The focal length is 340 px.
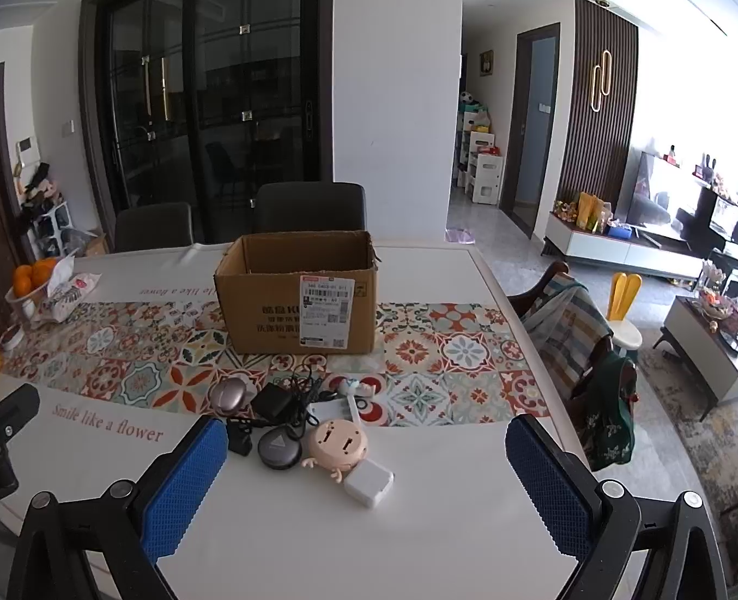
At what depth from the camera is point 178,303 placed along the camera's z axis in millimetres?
647

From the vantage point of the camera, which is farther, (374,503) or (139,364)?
(139,364)

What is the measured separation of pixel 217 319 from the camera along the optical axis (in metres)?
0.601

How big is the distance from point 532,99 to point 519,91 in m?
0.174

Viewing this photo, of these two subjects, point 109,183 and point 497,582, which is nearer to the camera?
point 497,582

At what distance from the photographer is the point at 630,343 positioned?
1290 millimetres

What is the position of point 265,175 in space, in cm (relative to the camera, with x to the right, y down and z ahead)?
(-56.0, -68.3, 168.1)

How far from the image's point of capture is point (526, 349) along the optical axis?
540mm

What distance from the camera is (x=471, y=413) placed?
43.2cm

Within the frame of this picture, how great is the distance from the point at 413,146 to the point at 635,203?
2278 millimetres

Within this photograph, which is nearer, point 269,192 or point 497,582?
point 497,582

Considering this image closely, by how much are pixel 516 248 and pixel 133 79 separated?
3110mm

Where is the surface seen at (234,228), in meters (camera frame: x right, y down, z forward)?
(-0.793, -0.432, 1.845)

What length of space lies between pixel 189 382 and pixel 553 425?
556 millimetres

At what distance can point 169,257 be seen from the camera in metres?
0.835

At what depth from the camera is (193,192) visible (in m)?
1.732

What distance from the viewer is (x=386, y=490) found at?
326 millimetres
